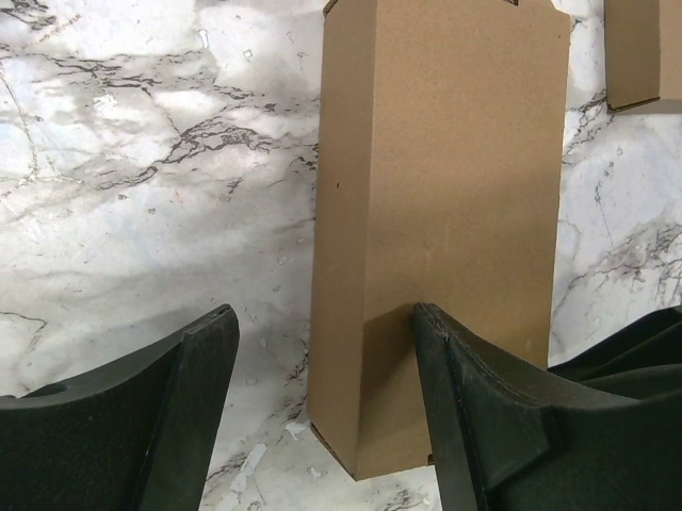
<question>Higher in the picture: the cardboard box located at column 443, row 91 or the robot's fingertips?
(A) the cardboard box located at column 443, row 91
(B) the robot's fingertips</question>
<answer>A</answer>
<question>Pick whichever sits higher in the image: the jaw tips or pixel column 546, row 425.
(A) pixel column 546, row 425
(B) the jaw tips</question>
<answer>B</answer>
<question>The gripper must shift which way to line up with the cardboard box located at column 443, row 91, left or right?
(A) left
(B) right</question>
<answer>B</answer>
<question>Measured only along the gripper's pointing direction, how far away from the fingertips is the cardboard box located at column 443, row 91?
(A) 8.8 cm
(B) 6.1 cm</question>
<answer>B</answer>
